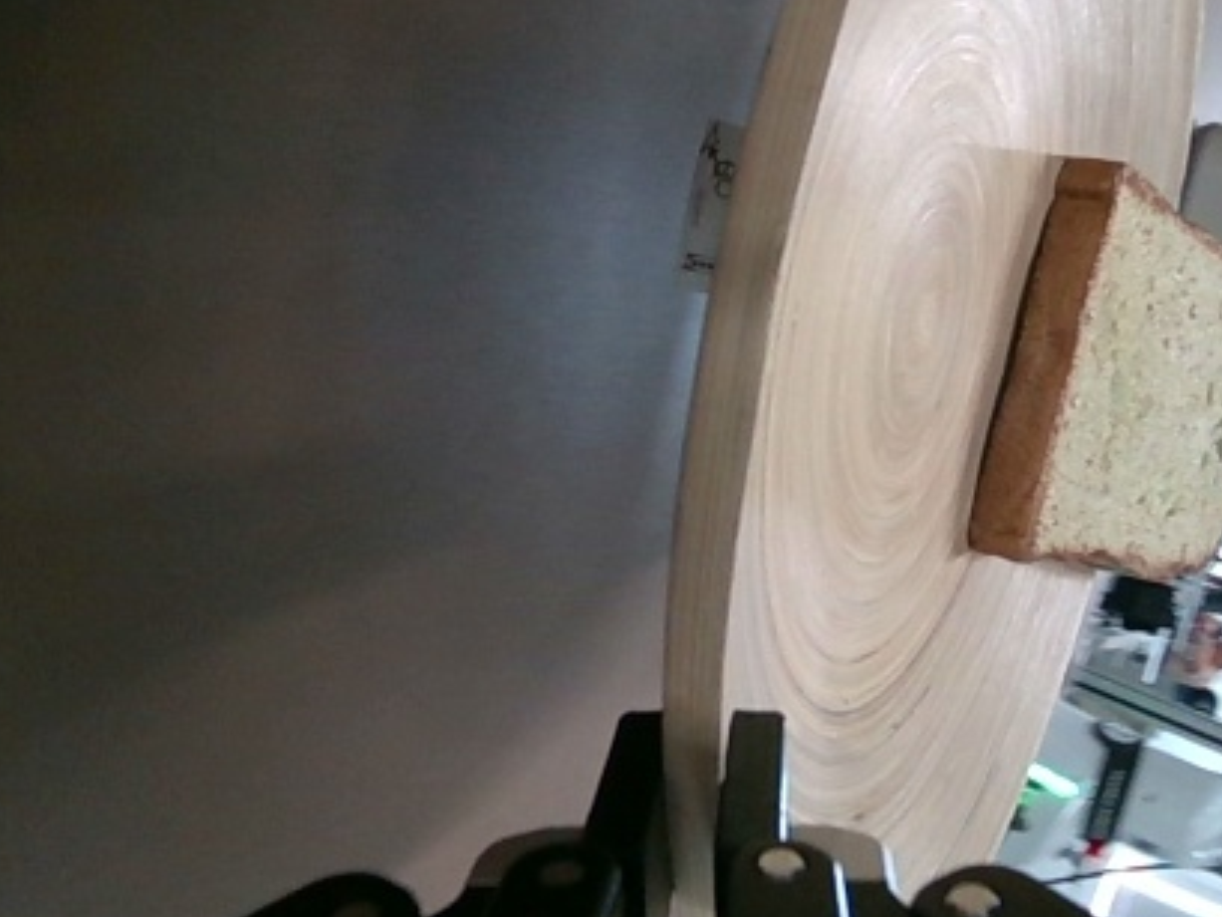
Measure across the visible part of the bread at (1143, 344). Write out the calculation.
Physical size ≈ 9.8 cm
Edge pixels: (1088, 566), (1176, 212)
Size in pixels = sqrt((1176 - 1088)^2 + (566 - 212)^2) = 365 px
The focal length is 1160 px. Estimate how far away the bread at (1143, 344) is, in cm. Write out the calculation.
Distance = focal length * physical size / size in pixels = 1160 * 9.8 / 365 = 31.1 cm
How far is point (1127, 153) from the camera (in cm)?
32.4
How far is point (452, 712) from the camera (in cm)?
30.1
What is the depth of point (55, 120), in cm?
16.5
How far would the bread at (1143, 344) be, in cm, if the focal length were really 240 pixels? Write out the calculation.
Distance = focal length * physical size / size in pixels = 240 * 9.8 / 365 = 6.4 cm
